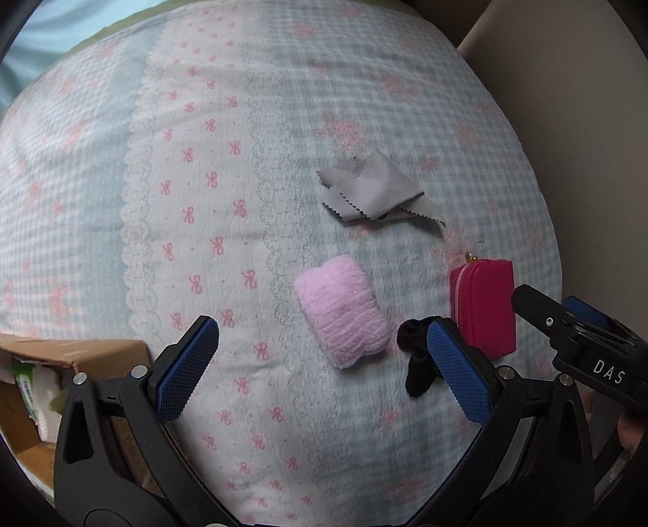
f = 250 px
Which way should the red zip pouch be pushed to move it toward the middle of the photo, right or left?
left

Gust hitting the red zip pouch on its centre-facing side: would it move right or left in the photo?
right

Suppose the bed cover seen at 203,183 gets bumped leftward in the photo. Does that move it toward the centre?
no

